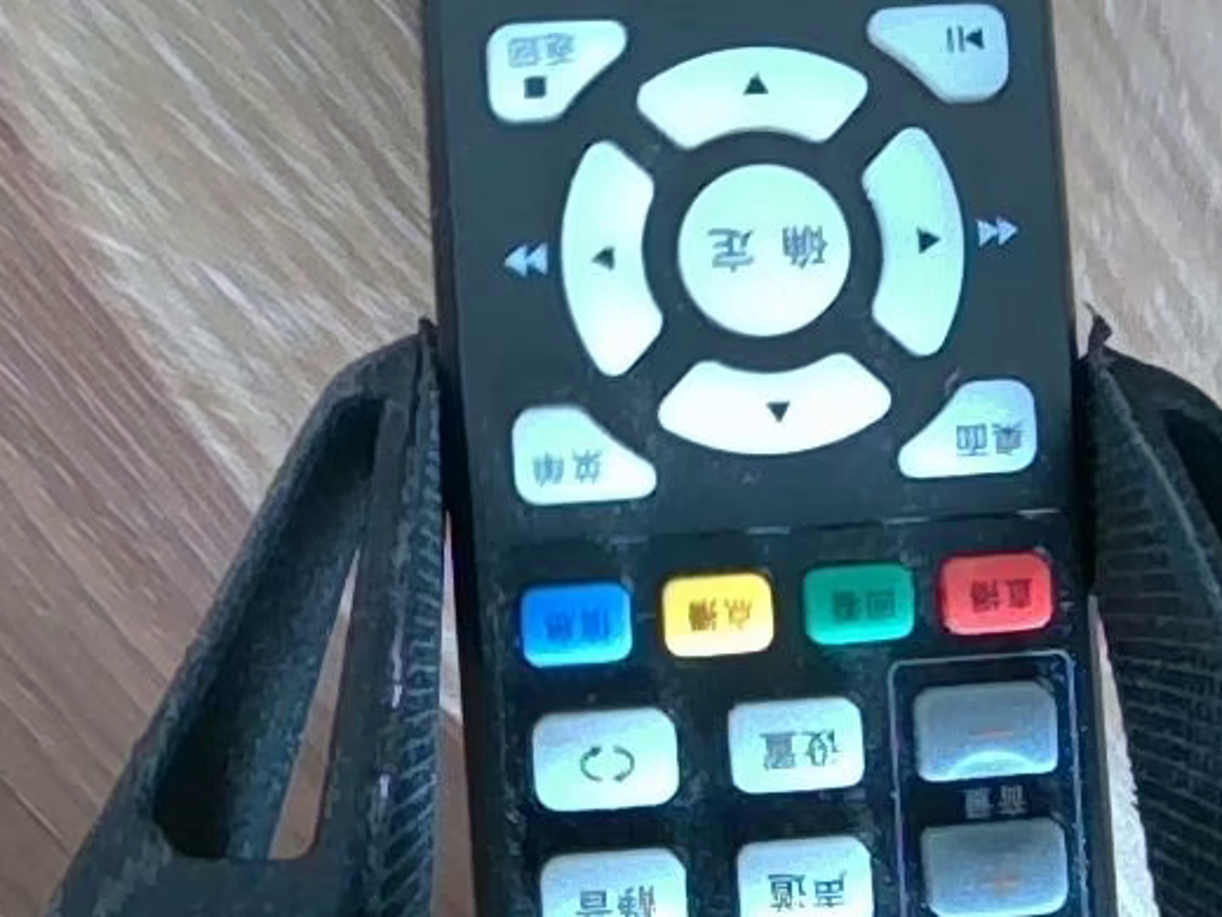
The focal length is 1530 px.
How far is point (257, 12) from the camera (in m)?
0.142
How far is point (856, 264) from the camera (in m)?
0.112
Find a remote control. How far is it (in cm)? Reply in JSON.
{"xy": [748, 189], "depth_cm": 11.2}
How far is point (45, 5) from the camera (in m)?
0.140
